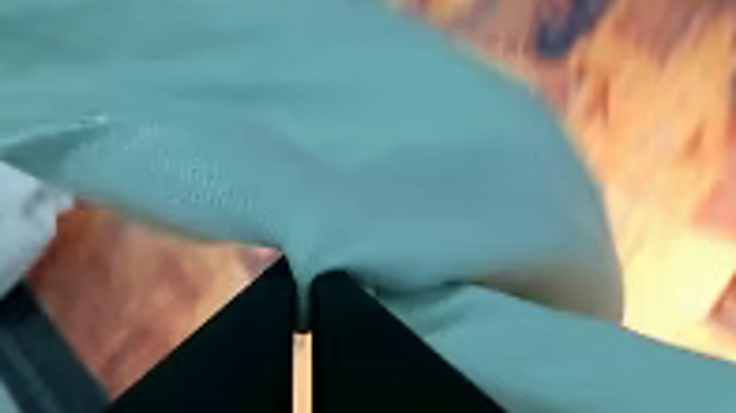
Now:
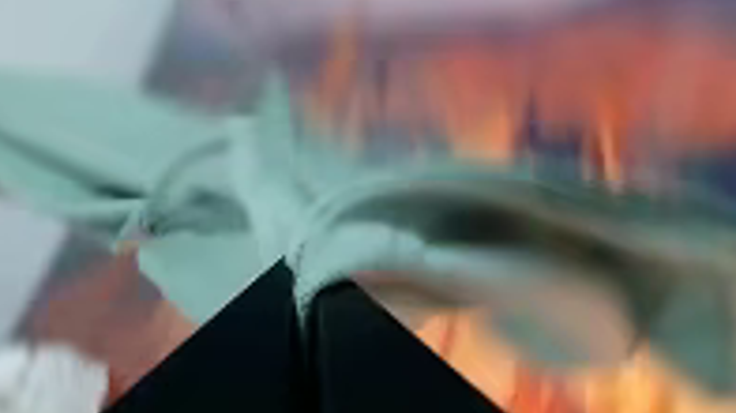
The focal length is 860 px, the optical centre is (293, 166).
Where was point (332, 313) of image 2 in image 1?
on the gripper
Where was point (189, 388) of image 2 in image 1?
on the gripper
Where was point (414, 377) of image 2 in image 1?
on the gripper
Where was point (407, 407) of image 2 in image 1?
on the gripper
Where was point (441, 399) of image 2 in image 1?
on the gripper
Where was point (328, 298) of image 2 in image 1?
on the gripper
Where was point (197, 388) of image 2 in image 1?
on the gripper
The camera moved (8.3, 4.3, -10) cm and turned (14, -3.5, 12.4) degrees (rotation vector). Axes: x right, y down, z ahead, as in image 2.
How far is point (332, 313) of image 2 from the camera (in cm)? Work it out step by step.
In image 1: it moves with the camera, so can't triangulate
Depth ≈ 16.2 cm
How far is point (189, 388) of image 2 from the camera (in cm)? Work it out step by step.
In image 1: it moves with the camera, so can't triangulate
Depth ≈ 13.2 cm
